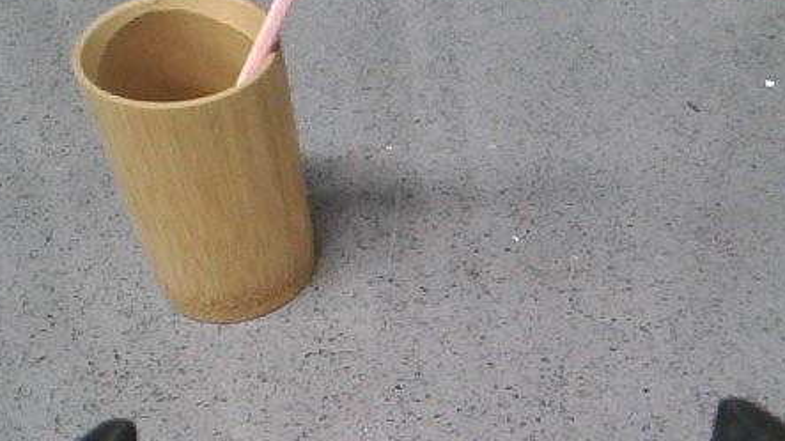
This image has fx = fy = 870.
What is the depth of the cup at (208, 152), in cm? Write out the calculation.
Physical size ≈ 7.5 cm
Edge pixels: (119, 187), (292, 120)
Size in pixels = √((292 − 119)² + (187 − 120)²) = 186 px
Distance from the camera = focal length × physical size ÷ size in pixels = 870 × 7.5 ÷ 186 = 35.1 cm
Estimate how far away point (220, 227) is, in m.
0.36
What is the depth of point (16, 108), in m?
0.53
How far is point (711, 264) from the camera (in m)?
0.43
